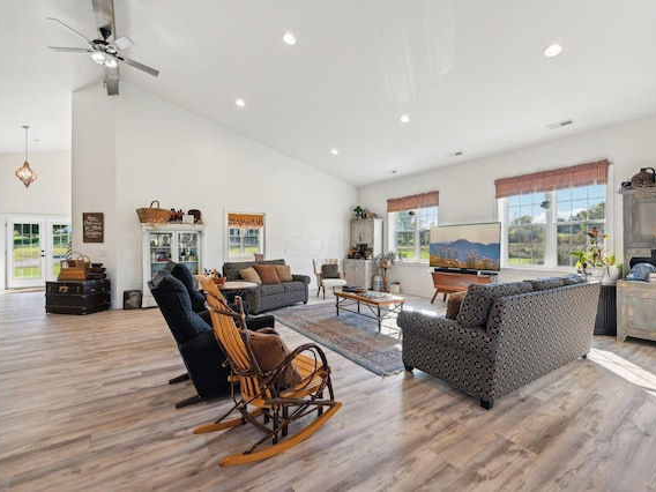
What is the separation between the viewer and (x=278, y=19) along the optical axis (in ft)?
11.4

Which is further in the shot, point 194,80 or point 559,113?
point 194,80

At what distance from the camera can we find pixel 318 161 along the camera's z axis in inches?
297

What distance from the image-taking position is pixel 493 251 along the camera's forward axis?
5515mm

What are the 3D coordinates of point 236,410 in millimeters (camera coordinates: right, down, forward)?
(-674, 1217, 2334)

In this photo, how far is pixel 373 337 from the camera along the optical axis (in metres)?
3.97

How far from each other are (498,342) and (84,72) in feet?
23.6

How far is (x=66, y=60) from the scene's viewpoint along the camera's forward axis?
196 inches

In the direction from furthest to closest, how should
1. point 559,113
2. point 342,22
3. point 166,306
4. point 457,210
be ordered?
point 457,210 > point 559,113 > point 342,22 > point 166,306

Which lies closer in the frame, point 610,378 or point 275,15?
point 610,378

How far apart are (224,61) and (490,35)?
11.3 ft

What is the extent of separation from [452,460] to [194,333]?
1944mm

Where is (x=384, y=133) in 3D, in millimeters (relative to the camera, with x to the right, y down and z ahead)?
(998, -1986, 5495)

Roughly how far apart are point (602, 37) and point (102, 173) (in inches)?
293

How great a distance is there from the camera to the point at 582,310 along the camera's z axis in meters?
3.03

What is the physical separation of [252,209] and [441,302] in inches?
182

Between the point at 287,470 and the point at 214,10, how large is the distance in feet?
14.7

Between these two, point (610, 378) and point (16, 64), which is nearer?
point (610, 378)

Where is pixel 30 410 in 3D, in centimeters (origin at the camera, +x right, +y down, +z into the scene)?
(-219, 122, 238)

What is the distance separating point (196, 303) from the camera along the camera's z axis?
142 inches

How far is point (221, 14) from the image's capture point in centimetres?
364

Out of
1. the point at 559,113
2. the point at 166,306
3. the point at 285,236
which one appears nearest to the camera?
the point at 166,306

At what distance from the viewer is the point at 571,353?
9.98 ft
